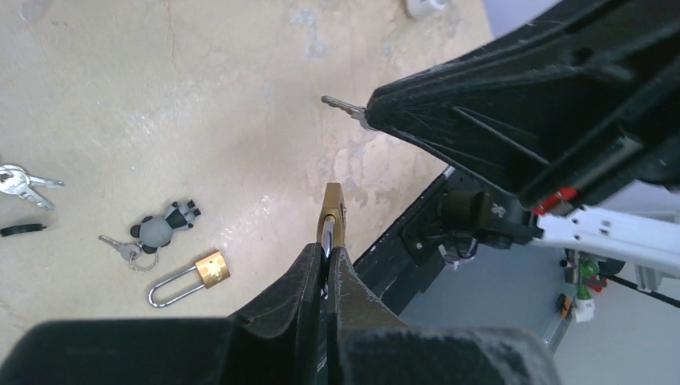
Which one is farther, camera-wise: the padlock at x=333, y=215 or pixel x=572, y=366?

pixel x=572, y=366

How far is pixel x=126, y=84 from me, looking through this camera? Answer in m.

0.292

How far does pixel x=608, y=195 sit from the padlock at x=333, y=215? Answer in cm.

11.6

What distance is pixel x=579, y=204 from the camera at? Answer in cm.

15.0

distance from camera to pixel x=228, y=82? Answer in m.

0.342

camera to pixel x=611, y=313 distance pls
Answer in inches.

97.2

